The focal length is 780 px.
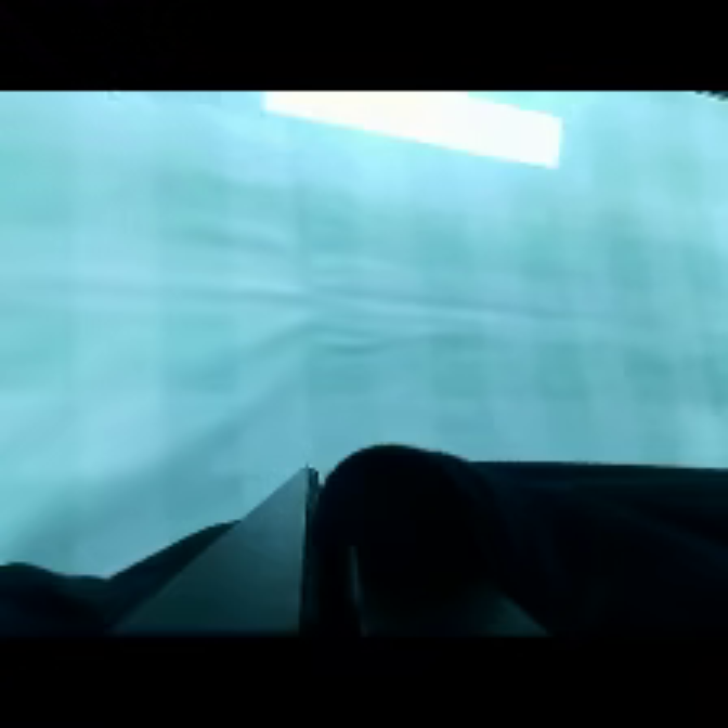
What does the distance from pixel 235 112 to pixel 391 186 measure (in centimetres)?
9.7

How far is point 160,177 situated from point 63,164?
1.82 inches

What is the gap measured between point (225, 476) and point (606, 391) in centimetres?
24.7

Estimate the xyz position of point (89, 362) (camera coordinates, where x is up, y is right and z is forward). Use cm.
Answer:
(0.6, -11.3, 35.3)

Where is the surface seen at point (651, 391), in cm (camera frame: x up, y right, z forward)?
(-1.0, 19.8, 49.6)

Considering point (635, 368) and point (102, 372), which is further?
point (635, 368)

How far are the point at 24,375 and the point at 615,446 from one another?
1.100 ft

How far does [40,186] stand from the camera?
0.36 m

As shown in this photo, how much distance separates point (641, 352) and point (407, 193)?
0.607 feet

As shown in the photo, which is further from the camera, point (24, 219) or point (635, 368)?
point (635, 368)

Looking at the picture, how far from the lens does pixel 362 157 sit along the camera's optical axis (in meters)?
0.45

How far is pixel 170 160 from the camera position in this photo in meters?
0.39

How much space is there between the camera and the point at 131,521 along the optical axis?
1.129ft

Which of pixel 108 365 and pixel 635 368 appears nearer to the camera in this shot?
pixel 108 365

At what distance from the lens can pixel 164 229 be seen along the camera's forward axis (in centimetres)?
38.4

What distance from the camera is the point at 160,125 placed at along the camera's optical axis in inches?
15.61

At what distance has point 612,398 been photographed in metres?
0.48

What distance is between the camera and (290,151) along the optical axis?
426mm

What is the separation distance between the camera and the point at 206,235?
393 millimetres

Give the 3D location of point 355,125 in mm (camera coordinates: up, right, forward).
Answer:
(145, 10, 449)
